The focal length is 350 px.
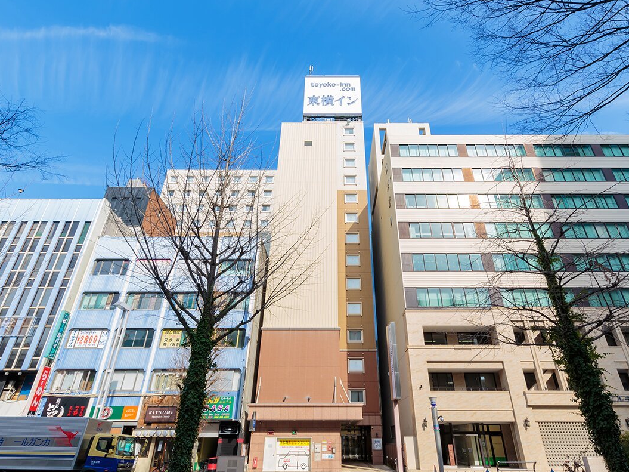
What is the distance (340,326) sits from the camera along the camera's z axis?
35.2m

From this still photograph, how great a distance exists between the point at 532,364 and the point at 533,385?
71.9 inches

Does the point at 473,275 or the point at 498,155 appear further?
the point at 498,155

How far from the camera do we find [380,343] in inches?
1581

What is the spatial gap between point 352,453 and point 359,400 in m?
5.86

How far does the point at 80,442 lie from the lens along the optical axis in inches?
710

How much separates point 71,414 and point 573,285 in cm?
4232

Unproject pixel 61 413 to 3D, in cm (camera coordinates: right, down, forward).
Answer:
(-2035, 1431, 2853)

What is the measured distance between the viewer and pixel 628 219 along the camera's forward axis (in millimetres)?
30472

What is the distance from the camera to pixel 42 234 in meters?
40.5

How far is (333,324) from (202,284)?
73.8 ft

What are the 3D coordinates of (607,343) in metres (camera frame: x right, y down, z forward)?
(22.82, 8.33, 26.19)

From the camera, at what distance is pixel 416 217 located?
31.7 m

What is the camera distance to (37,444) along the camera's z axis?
1806cm

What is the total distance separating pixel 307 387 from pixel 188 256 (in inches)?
875

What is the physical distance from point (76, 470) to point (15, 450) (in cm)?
338

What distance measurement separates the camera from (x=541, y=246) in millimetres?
13587

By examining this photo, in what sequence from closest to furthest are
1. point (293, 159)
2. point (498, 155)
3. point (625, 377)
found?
1. point (625, 377)
2. point (498, 155)
3. point (293, 159)

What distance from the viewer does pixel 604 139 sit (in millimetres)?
34455

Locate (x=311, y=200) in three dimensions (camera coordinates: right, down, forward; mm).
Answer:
(-272, -3925, 39134)

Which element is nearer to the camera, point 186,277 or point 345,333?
point 186,277

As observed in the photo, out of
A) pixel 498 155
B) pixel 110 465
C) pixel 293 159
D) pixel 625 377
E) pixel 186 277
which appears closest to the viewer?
pixel 186 277
